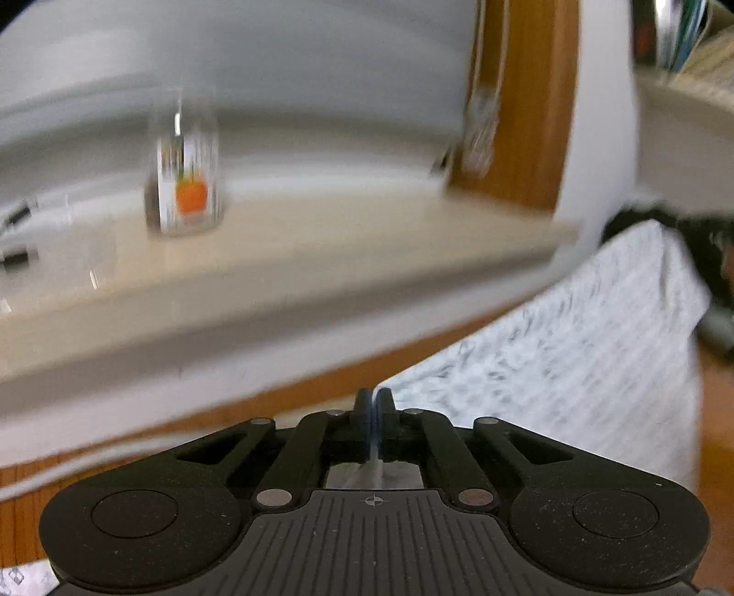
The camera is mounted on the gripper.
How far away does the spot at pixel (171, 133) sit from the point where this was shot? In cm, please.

14.2 centimetres

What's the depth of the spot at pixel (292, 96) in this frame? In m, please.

0.212 metres

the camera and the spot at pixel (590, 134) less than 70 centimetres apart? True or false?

true

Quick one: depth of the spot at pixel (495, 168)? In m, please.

0.338 metres

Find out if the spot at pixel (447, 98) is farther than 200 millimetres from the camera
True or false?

true

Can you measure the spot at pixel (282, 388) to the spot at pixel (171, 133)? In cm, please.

17.6 centimetres

